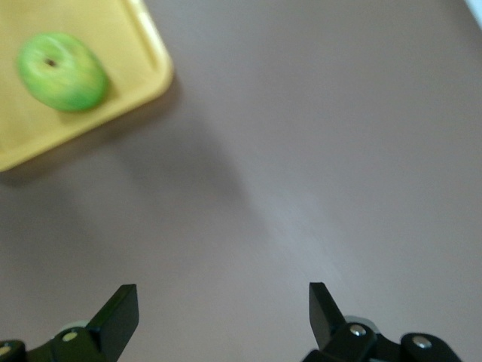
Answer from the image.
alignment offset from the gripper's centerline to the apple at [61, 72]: Left 17.2 centimetres, up 15.6 centimetres
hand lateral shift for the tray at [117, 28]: Left 14.4 centimetres
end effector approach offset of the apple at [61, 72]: 15.0 centimetres
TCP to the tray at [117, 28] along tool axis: 22.7 centimetres
